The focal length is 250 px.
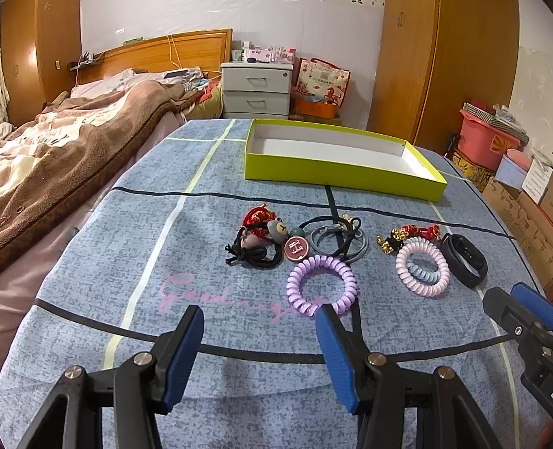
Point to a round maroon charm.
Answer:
(297, 246)

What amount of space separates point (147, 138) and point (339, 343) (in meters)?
0.738

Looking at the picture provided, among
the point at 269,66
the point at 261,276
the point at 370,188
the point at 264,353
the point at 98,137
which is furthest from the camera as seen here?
the point at 269,66

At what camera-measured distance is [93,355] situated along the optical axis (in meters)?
0.109

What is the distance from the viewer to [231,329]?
5.63 inches

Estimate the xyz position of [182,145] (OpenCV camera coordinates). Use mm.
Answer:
(-145, -128, 360)

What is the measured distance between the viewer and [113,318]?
5.31 inches

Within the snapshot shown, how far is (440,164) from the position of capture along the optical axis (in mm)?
421

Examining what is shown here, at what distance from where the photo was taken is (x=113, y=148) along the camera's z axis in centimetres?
53.6

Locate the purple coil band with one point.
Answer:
(321, 286)

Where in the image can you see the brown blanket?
(39, 169)

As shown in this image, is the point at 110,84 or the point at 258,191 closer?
the point at 258,191

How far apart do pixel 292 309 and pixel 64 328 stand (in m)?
0.167

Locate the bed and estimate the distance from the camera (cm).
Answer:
(222, 433), 9.2 cm

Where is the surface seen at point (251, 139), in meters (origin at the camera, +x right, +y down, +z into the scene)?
(-0.034, -0.125, 0.351)

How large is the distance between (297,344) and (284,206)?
0.470ft

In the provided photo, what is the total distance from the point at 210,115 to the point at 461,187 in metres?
1.195

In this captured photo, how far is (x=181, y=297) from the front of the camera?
0.514 feet

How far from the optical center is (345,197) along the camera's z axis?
0.905 feet

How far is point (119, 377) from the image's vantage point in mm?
55

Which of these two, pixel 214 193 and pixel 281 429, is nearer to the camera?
pixel 281 429
